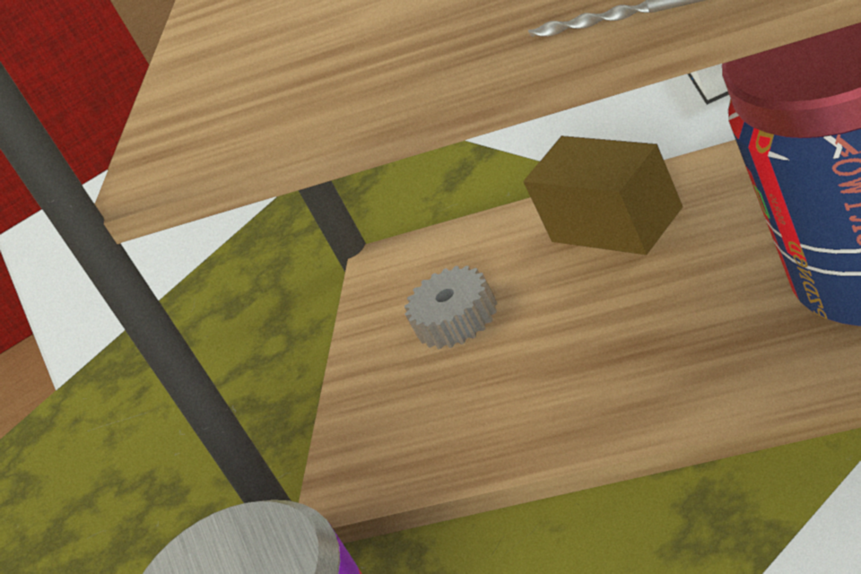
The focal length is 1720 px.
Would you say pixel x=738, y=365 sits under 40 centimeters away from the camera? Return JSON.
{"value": false}
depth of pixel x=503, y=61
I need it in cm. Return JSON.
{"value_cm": 53.0}
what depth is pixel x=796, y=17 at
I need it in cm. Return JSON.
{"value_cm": 48.5}
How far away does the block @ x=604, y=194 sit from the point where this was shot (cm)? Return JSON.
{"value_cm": 67.4}
